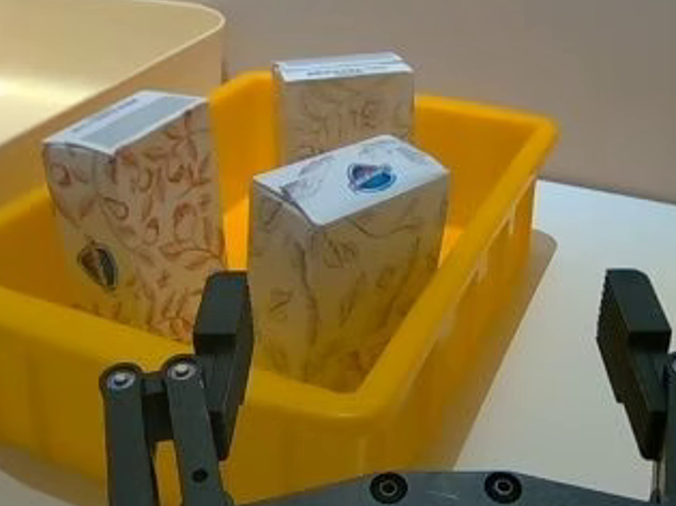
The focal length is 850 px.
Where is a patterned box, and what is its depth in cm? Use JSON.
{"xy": [131, 172], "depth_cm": 30.8}
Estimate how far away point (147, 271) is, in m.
0.323
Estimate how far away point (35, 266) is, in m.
0.334
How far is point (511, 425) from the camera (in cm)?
32.9
